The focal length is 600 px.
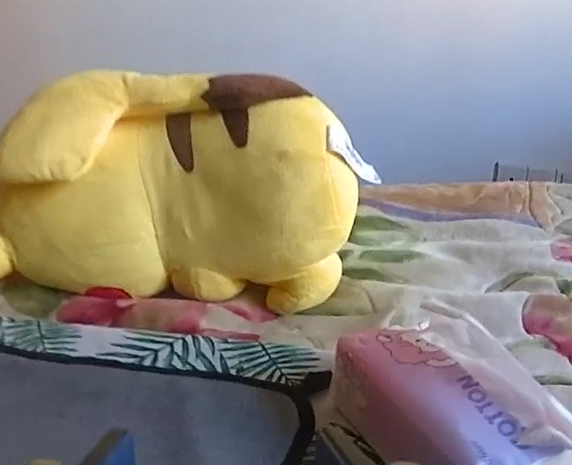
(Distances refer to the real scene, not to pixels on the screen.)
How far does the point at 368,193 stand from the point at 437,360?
0.479 metres

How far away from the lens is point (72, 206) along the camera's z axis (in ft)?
1.807

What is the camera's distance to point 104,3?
1.525 meters

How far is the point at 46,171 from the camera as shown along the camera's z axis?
20.93 inches

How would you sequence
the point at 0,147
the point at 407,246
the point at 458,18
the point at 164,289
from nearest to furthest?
the point at 0,147 → the point at 164,289 → the point at 407,246 → the point at 458,18

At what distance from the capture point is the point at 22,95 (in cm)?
166.8

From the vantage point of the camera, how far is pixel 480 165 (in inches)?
60.55

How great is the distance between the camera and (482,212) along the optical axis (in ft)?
2.505

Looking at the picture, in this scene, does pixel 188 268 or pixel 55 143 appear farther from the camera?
pixel 188 268

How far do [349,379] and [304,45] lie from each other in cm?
126.2

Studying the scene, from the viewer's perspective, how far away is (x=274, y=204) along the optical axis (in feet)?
1.782

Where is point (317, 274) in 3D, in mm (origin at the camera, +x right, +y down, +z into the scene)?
(30, 40, 579)

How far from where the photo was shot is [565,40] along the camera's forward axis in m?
1.368

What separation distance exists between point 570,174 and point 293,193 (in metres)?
1.235

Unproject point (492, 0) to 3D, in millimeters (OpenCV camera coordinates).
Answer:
(527, -593, 1370)

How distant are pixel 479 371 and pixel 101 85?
0.442 metres

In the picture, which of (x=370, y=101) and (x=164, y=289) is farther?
(x=370, y=101)

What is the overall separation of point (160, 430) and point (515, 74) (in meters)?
1.375

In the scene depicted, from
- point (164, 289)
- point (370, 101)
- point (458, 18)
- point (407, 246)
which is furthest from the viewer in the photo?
point (370, 101)

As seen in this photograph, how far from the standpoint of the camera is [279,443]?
356mm

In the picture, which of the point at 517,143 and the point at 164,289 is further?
the point at 517,143

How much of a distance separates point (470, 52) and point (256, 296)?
1.106 metres

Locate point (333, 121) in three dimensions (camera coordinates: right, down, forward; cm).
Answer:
(4.7, -10.9, 57.6)
